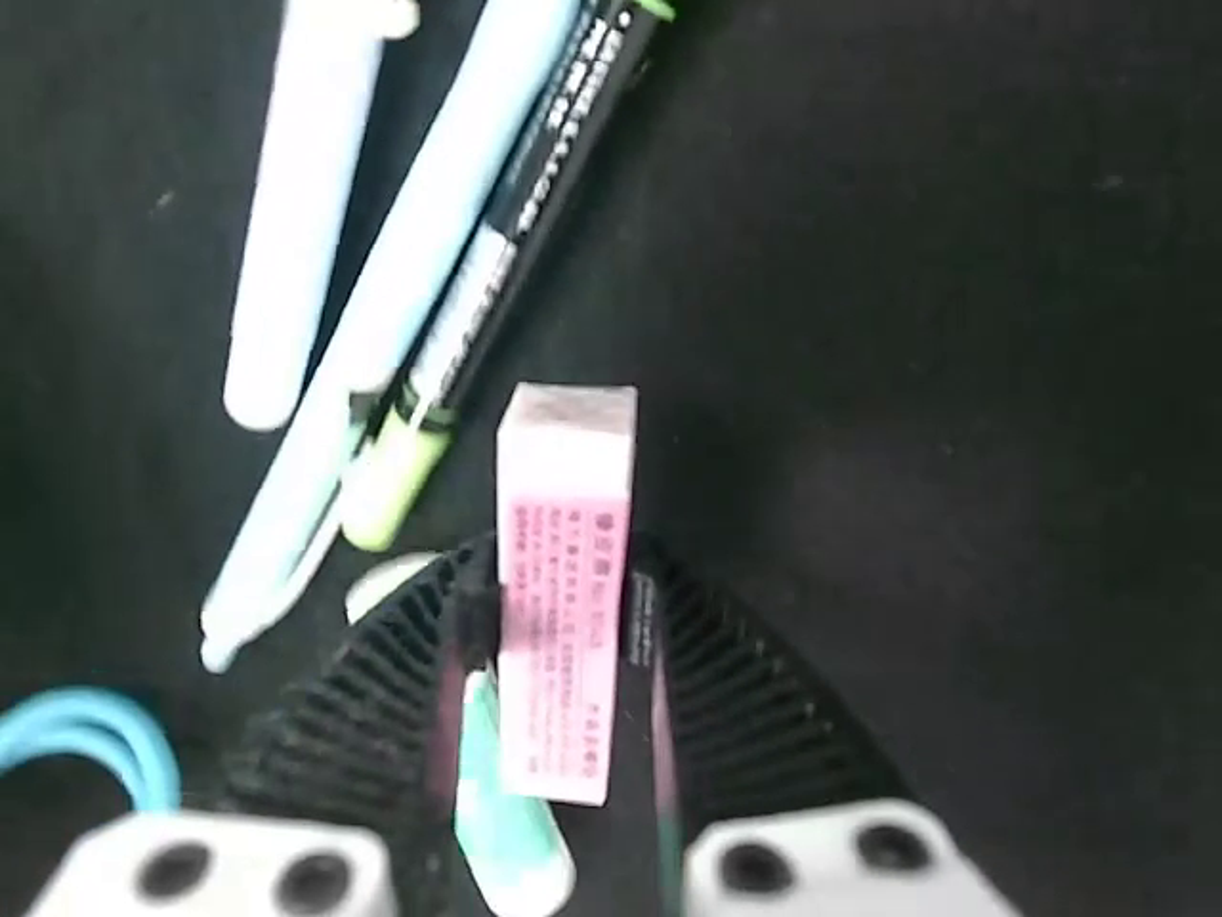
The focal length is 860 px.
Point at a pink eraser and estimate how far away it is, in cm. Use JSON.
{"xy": [560, 631], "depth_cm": 12.8}
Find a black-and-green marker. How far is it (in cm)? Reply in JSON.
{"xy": [516, 230], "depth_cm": 12.9}
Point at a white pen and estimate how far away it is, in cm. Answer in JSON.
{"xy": [304, 213], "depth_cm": 12.8}
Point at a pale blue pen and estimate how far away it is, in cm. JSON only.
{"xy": [380, 363], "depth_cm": 13.9}
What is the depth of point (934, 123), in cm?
12.3
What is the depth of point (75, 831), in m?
0.20
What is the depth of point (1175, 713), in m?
0.17
